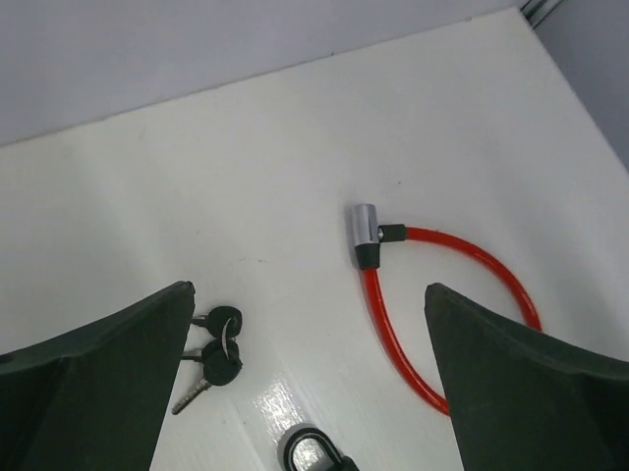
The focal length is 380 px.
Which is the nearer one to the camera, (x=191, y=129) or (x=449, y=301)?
(x=449, y=301)

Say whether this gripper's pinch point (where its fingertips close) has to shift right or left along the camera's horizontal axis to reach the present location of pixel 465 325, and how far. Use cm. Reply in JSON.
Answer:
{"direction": "right", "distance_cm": 4.7}

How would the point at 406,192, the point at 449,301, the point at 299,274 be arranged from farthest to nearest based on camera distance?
the point at 406,192, the point at 299,274, the point at 449,301

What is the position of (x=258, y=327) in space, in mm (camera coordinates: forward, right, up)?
(325, -49, -74)

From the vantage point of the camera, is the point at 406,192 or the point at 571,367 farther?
the point at 406,192

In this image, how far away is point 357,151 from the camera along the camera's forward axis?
403mm

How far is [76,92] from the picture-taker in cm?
29.7

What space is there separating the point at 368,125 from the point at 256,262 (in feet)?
0.647

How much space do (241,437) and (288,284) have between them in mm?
129

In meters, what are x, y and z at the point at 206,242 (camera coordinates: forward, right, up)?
(0.333, -0.096, -0.002)

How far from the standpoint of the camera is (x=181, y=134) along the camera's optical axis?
0.353 m

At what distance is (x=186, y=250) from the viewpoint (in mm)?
326

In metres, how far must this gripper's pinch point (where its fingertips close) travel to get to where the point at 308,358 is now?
0.199

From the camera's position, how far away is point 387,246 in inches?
15.03

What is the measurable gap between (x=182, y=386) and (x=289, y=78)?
316 millimetres

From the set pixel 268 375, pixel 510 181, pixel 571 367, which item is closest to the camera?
pixel 571 367

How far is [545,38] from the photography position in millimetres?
582

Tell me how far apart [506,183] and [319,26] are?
275mm

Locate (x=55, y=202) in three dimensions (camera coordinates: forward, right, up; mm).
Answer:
(307, -213, 31)

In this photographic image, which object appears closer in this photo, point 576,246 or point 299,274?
point 299,274

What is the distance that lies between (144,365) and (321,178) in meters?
0.297

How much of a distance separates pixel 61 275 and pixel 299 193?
210mm

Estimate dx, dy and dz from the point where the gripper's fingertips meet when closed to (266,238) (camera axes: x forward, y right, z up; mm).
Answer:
(200, -42, 20)

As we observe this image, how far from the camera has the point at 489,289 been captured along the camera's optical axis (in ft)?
1.316

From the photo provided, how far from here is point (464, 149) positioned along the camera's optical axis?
1.460 feet

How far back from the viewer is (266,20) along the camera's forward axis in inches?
12.99

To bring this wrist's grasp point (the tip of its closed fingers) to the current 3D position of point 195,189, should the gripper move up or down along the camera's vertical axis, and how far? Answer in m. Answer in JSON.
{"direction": "up", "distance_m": 0.064}
